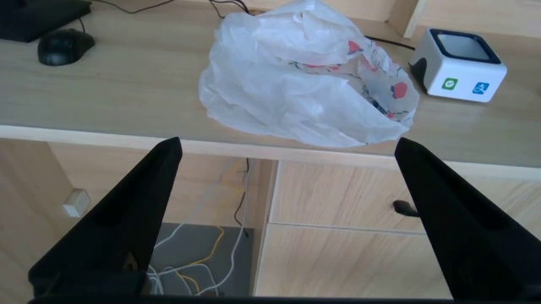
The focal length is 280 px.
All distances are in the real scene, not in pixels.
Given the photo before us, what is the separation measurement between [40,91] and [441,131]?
0.527 m

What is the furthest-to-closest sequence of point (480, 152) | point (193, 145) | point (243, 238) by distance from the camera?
1. point (243, 238)
2. point (480, 152)
3. point (193, 145)

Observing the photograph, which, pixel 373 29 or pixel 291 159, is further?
pixel 373 29

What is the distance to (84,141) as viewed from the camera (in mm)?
312

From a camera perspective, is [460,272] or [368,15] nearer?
[460,272]

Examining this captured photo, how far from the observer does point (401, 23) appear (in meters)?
0.630

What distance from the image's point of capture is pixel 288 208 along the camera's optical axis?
395mm

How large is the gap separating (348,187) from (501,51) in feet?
1.892

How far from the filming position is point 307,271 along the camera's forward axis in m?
0.539

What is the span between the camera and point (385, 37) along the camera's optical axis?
61.8 centimetres

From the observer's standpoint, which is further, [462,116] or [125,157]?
[125,157]

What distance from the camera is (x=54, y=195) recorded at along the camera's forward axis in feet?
3.303

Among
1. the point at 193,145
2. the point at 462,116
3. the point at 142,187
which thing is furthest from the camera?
the point at 462,116

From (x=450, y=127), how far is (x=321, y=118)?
22.7 centimetres

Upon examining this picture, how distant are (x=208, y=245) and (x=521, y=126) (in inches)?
43.75

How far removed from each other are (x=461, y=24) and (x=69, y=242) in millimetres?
907

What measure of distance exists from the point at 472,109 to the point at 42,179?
1.218 meters

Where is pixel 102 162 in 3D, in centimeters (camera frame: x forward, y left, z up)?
(100.7, 61.7, -1.3)

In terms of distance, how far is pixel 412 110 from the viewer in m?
0.345

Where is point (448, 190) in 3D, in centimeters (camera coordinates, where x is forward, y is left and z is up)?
(9.4, -6.0, -1.1)

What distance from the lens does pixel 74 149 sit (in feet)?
3.177

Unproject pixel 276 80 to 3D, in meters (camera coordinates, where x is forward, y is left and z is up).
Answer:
(0.242, -0.004, 0.068)

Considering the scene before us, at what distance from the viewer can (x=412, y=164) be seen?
0.117m
